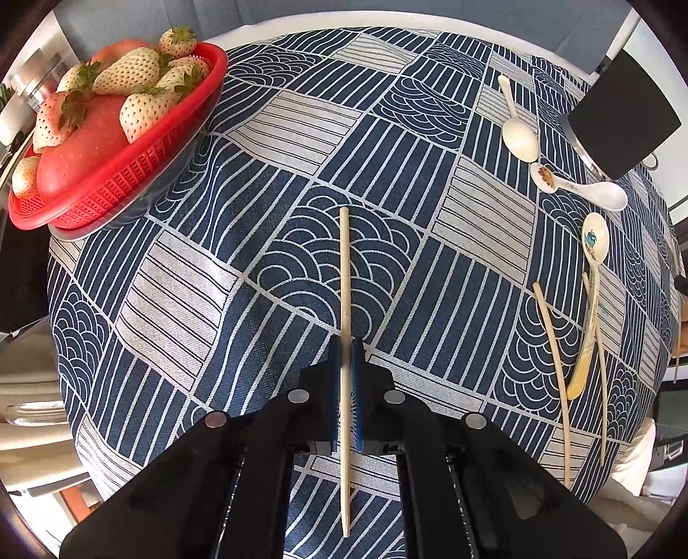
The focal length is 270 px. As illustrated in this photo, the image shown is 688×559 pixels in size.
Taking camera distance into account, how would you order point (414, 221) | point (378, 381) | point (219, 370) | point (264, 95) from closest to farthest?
point (378, 381), point (219, 370), point (414, 221), point (264, 95)

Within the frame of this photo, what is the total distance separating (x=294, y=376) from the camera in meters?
0.124

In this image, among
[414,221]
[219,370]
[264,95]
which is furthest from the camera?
[264,95]

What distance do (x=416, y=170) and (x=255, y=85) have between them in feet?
0.527

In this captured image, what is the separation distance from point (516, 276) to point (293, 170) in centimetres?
15.7

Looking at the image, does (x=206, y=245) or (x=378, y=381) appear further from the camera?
(x=206, y=245)

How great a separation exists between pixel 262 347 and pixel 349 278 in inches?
2.24

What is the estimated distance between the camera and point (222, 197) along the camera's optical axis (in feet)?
0.463

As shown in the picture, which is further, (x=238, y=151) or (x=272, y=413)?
(x=238, y=151)

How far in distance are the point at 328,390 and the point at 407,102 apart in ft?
0.706

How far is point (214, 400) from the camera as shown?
0.386 feet

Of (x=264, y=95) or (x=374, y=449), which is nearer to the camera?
(x=374, y=449)

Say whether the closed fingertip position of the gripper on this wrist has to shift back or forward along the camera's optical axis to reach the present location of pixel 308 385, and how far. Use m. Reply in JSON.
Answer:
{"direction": "back", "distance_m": 0.044}

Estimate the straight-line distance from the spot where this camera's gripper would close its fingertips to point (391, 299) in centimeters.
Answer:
3.6

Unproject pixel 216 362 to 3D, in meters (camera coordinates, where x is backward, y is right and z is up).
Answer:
(-0.123, -0.066, -0.043)

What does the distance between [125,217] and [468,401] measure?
23.5 centimetres

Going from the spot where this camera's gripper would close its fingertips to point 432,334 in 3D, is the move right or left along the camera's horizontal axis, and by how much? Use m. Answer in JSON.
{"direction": "right", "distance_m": 0.048}

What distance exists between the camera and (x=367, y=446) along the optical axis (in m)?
0.065

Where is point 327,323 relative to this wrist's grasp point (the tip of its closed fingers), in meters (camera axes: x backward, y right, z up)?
(-0.001, -0.007, 0.013)

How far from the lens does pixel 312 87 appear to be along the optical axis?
0.178 metres

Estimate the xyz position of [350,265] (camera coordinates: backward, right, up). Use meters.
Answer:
(-0.140, 0.004, 0.008)

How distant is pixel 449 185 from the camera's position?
0.157 m

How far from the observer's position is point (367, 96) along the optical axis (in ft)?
0.582

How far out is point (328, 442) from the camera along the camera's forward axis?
63mm

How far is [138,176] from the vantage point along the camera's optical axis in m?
0.095

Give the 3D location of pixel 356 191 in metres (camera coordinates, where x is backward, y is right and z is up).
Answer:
(-0.152, 0.008, 0.052)

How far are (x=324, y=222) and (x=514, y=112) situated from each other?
0.230 meters
